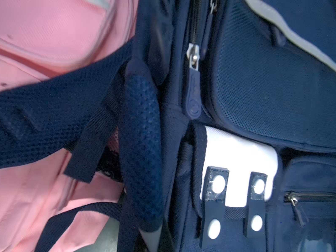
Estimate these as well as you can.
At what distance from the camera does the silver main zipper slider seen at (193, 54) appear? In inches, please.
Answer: The depth is 3.5 in.
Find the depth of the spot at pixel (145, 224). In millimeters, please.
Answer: Roughly 64 mm.
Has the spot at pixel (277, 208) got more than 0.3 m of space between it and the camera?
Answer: No
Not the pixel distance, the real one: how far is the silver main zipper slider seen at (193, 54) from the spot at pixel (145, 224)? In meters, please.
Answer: My estimate is 0.091 m.
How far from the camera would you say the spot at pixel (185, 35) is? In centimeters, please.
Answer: The depth is 8.7 cm.
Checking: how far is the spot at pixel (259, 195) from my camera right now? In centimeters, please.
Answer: I'd say 13.9 cm.
